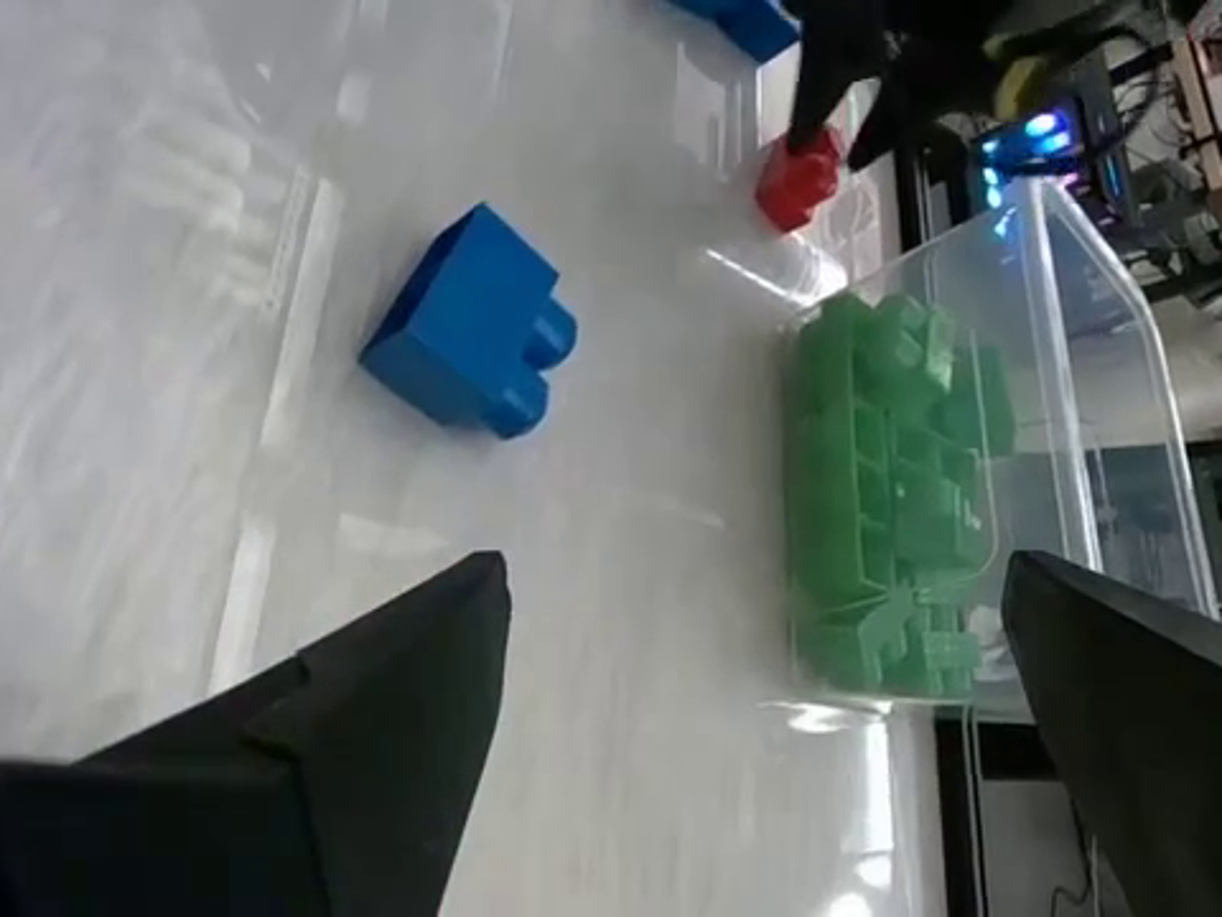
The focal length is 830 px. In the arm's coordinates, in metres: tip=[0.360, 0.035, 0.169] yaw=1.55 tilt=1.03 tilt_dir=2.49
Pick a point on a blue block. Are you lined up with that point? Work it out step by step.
Blue block: at (474, 324)
Spot straight below the gripper: (259, 708)
Gap right in the picture ≈ 0.031 m
Gap up in the picture ≈ 0.119 m
Picture right, in the arm's axes = (cos(yaw), sin(yaw)) = (cos(1.55), sin(1.55)) = (0.021, 1.000)
Picture up, in the arm's axes = (-sin(yaw), cos(yaw)) = (-1.000, 0.021)
Move = gap right × picture right + gap up × picture up = 0.031 × (0.021, 1.000) + 0.119 × (-1.000, 0.021) = (-0.118, 0.033) m
Goal = tip + move = (0.360, 0.035) + (-0.118, 0.033) = (0.242, 0.068) m
Distance to move = √((-0.118)² + 0.033²) = 0.123 m
Lined up (within 0.02 m)? 0.123 ≥ 0.02, so no
